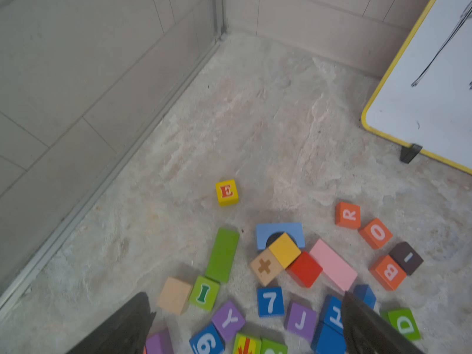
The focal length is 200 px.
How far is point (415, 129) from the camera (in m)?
0.311
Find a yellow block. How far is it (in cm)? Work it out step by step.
Position in the image: (284, 250)
Opposite edges: (276, 257), (294, 242)
Apparent size = √((294 − 276)² + (257 − 242)²) = 23 px
Actual size ≈ 2.8 cm
Distance = focal length × actual size ÷ apparent size = 200 × 2.8 ÷ 23 = 24.3 cm
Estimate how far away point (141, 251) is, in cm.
26.0
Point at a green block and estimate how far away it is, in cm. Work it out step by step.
Position in the image: (219, 266)
Opposite edges: (211, 252), (233, 258)
Apparent size = √((233 − 211)² + (258 − 252)²) = 23 px
Actual size ≈ 2.8 cm
Distance = focal length × actual size ÷ apparent size = 200 × 2.8 ÷ 23 = 24.3 cm
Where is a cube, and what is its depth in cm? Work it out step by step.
Position in the image: (270, 299)
Opposite edges: (258, 303), (283, 300)
Apparent size = √((283 − 258)² + (303 − 300)²) = 25 px
Actual size ≈ 2.9 cm
Distance = focal length × actual size ÷ apparent size = 200 × 2.9 ÷ 25 = 23.2 cm
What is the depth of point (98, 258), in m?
0.255
